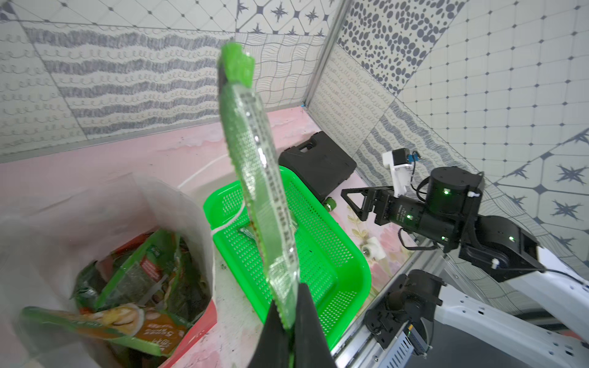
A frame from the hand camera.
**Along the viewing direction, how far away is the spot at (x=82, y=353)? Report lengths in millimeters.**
I'd estimate 196mm.

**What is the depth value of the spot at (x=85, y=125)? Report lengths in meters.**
It's roughly 0.542m from the lens.

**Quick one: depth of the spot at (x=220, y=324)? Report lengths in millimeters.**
About 423mm from the camera.

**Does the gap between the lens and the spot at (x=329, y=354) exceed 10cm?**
No

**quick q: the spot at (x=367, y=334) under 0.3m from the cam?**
No

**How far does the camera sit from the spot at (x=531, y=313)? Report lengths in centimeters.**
Around 57.5cm.

